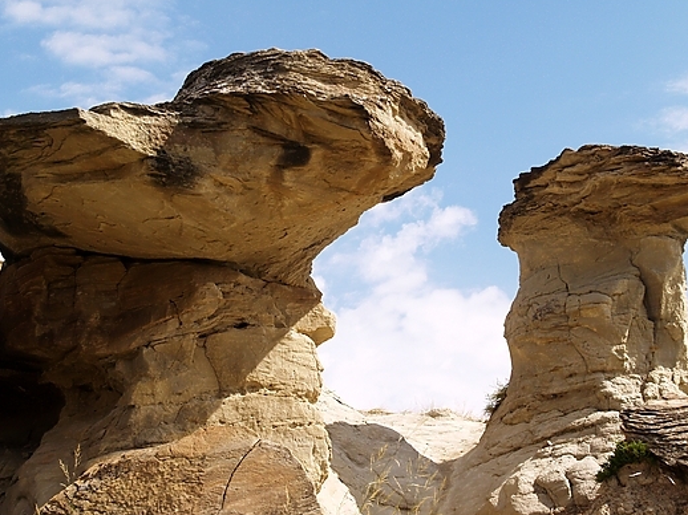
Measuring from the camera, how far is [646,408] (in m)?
7.18

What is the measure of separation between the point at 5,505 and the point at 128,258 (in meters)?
1.83

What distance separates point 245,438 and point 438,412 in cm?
644

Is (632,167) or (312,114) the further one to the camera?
(632,167)

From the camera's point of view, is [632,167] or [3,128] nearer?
[3,128]

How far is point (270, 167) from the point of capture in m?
5.83

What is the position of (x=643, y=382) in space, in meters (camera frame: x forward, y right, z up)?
(8.34, 2.71, -1.13)

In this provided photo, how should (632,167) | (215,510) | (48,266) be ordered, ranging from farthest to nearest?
(632,167)
(48,266)
(215,510)

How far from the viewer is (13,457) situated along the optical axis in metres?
6.90

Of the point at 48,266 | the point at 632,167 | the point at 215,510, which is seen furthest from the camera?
the point at 632,167

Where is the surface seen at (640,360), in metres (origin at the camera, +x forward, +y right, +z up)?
(8.43, 2.71, -0.94)

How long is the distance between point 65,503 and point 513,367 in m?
4.99

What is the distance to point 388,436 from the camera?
32.2 ft

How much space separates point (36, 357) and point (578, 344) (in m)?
4.71

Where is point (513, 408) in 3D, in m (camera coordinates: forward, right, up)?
(8.82, 1.61, -1.43)

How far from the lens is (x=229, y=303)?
6.57m

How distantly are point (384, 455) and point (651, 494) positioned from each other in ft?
10.4

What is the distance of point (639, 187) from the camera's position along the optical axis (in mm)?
8636

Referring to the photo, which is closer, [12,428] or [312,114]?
[312,114]

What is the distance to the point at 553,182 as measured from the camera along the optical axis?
29.7 feet

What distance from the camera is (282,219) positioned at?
6207mm

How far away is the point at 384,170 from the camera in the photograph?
595cm

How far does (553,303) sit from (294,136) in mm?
3909
